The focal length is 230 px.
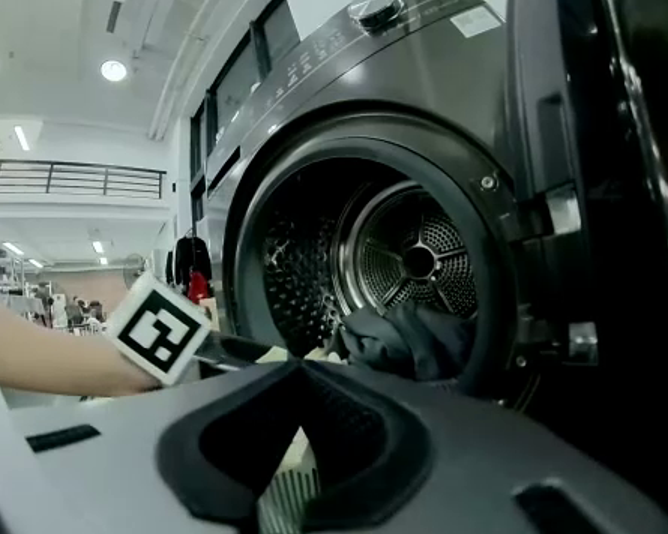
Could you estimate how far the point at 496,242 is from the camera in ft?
0.53

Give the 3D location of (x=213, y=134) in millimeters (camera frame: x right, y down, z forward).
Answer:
(-2043, -2318, 3198)

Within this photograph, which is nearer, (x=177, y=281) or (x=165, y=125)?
(x=177, y=281)

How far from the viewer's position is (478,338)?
17.9cm

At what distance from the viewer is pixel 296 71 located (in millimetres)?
246

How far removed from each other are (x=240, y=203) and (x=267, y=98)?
0.18 m

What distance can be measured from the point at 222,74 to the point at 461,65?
4.85m

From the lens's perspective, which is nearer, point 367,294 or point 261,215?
point 261,215

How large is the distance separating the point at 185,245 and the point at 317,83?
3253 millimetres

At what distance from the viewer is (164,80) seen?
2.90 metres

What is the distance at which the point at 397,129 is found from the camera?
0.658 ft

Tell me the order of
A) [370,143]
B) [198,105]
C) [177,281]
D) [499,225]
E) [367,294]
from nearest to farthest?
[499,225] < [370,143] < [367,294] < [177,281] < [198,105]

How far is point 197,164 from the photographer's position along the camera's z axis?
145.00 inches

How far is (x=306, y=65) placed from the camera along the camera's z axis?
0.23 meters

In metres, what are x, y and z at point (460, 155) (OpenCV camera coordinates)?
(0.109, -0.092, 0.170)

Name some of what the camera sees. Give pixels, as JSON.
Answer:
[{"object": "dark garment", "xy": [407, 333]}, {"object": "round grey slatted basket", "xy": [288, 500]}]

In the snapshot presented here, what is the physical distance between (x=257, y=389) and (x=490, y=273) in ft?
0.60

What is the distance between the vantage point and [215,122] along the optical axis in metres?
3.21
